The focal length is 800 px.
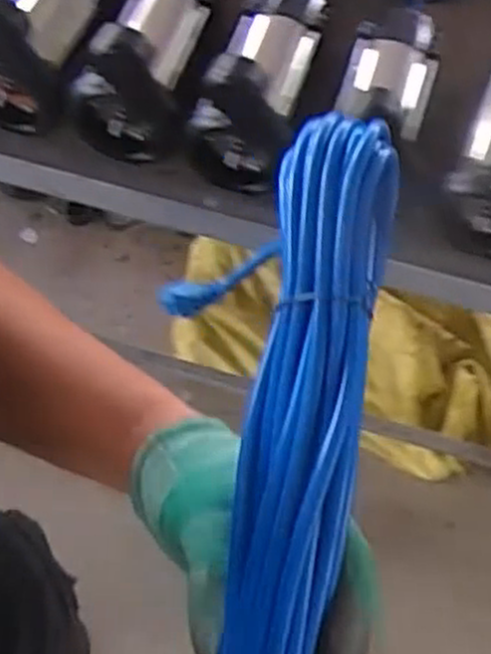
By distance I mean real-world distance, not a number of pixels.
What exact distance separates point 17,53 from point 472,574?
1150mm

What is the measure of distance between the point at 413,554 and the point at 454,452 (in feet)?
0.71

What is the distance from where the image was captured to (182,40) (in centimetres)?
85.4

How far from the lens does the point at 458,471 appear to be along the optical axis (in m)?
1.45

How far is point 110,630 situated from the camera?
4.524 ft

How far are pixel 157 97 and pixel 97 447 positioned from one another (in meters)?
0.43

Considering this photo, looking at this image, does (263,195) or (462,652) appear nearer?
(263,195)

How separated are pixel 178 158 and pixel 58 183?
13.6cm

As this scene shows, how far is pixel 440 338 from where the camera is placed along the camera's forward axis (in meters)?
1.50

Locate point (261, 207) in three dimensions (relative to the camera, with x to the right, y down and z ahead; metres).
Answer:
(0.017, -0.124, 0.817)

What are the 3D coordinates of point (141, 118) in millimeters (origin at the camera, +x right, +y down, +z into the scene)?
(-105, -211, 798)

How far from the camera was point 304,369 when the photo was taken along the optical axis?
354 millimetres

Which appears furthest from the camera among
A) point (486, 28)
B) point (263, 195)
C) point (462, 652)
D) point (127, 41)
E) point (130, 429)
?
point (462, 652)

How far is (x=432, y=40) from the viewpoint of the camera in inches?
34.42

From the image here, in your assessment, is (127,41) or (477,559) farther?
(477,559)

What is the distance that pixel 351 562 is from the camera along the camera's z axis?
1.131 ft

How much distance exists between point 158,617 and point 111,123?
88.0 cm

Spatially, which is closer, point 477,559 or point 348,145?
point 348,145

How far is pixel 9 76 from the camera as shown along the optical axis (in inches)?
31.54

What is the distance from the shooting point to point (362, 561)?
0.35 m

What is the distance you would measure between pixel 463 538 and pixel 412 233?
0.82 metres

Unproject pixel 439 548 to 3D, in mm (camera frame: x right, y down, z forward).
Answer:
(350, 396, 1459)

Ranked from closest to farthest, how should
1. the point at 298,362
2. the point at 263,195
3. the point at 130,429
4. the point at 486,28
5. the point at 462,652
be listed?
the point at 298,362, the point at 130,429, the point at 263,195, the point at 486,28, the point at 462,652
